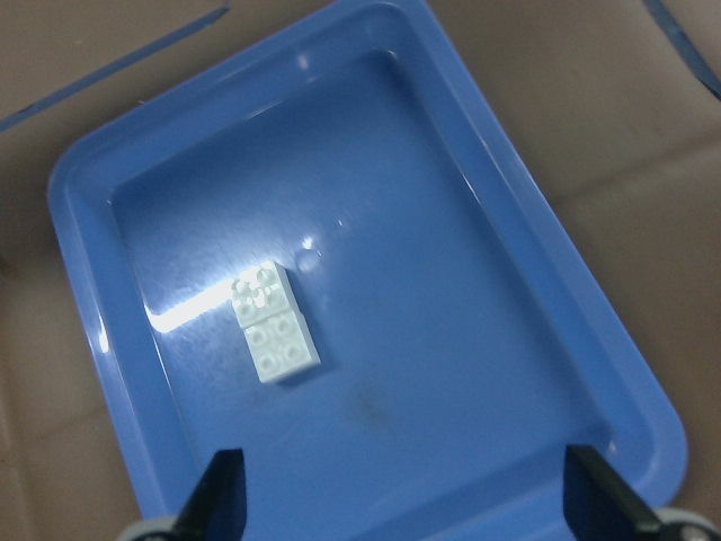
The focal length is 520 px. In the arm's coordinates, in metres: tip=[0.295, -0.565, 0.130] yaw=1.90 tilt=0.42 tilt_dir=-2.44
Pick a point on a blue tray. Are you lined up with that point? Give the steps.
Blue tray: at (341, 152)
Where the gripper would land: (426, 442)
Gap right in the image ≈ -0.043 m
Gap up in the image ≈ 0.176 m
Image right, in the arm's axes = (cos(yaw), sin(yaw)) = (cos(1.90), sin(1.90)) = (-0.323, 0.946)
Image up, in the arm's axes = (-sin(yaw), cos(yaw)) = (-0.946, -0.323)
Move = gap right × image right + gap up × image up = -0.043 × (-0.323, 0.946) + 0.176 × (-0.946, -0.323) = (-0.153, -0.098) m
Goal = tip + move = (0.295, -0.565) + (-0.153, -0.098) = (0.142, -0.663) m
Distance to move = √((-0.153)² + (-0.098)²) = 0.182 m
Lined up (within 0.02 m)? 0.182 ≥ 0.02, so no
